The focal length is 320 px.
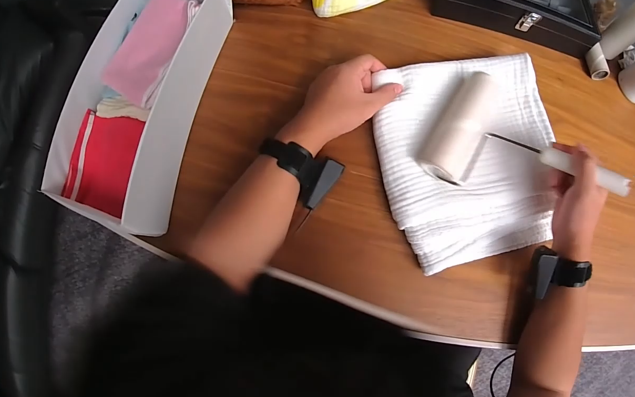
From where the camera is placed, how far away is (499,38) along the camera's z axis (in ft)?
1.502

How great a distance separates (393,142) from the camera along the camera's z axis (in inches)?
16.06

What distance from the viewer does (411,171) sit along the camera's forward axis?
0.400 m

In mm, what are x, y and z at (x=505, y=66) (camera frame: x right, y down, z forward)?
(277, -202, 400)

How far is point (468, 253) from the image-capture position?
0.406 meters

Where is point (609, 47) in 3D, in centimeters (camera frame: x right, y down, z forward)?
(56.9, -30.7, 39.2)

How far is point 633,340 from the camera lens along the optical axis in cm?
34.0

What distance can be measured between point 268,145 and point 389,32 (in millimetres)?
275

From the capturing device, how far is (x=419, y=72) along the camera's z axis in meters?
0.411

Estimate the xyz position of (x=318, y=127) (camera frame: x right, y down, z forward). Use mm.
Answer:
(0, -86, 391)

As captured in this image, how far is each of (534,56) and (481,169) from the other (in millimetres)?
291

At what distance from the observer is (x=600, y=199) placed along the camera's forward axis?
272mm

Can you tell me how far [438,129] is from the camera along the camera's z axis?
397 millimetres

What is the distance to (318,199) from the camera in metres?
0.415

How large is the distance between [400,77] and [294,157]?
184 millimetres

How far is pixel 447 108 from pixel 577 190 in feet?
0.675

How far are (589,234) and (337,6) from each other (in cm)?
50.3
